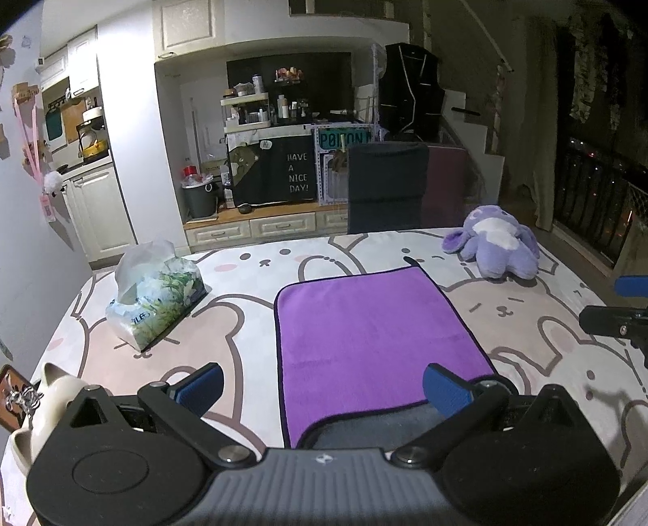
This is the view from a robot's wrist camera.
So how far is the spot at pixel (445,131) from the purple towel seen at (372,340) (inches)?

Approximately 80.9 inches.

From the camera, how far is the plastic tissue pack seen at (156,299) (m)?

Roughly 0.423 metres from the viewpoint.

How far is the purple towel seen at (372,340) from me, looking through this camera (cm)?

Roughly 42.6 centimetres from the viewpoint.

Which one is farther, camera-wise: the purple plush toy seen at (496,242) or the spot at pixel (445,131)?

Looks like the spot at pixel (445,131).

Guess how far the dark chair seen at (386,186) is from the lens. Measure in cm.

It's roughly 122.5 centimetres from the lens.

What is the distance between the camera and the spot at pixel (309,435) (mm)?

Maybe 279 millimetres.

